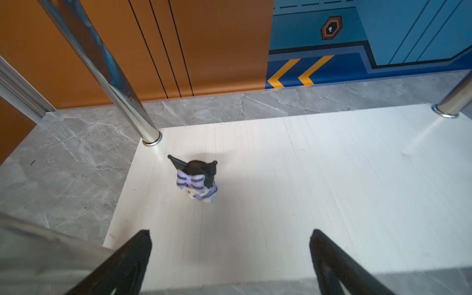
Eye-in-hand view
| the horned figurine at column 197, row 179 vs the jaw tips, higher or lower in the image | higher |
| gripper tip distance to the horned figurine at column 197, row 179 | 7 cm |
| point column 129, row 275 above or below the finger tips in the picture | below |
